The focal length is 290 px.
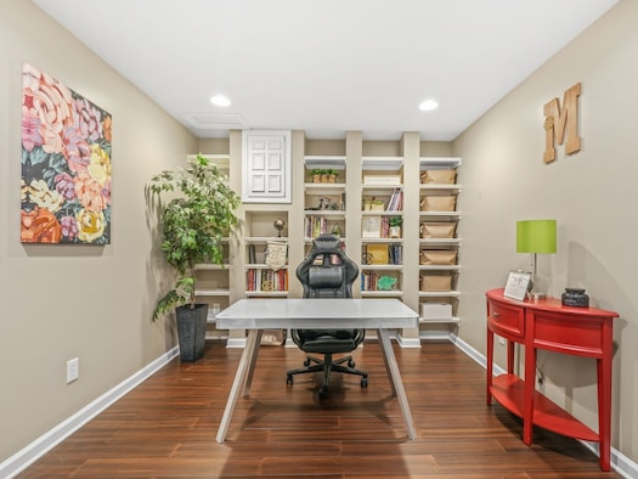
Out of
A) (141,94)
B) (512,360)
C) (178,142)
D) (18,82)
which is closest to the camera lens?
(18,82)

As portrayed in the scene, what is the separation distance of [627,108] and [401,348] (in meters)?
2.90

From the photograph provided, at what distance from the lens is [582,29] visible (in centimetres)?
177

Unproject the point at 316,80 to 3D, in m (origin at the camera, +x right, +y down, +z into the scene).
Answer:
(0.00, -1.31, 2.49)

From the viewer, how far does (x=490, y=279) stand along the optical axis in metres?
2.81

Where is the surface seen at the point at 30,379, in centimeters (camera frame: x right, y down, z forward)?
(-162, 80, 179)

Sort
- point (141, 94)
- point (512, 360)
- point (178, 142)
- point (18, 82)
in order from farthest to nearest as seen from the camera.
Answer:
point (178, 142)
point (141, 94)
point (512, 360)
point (18, 82)

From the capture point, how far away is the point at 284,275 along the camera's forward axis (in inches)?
142

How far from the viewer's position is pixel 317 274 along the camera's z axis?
8.86ft

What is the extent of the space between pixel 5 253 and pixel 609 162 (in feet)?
11.0

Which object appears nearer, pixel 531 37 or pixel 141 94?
pixel 531 37

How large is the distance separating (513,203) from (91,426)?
3.66m

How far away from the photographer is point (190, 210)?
3052 mm

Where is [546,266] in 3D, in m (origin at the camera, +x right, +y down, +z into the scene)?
(1.69, 0.20, 2.04)

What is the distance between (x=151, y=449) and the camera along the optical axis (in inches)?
72.4

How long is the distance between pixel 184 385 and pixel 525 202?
3.32 meters

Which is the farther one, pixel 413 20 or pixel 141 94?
pixel 141 94

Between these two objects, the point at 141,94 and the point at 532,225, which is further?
the point at 141,94

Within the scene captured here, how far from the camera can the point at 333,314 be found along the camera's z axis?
1.82 m

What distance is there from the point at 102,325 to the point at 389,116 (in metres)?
3.19

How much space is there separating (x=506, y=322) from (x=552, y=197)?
3.26 ft

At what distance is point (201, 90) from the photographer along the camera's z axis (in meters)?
2.76

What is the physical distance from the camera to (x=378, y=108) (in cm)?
296
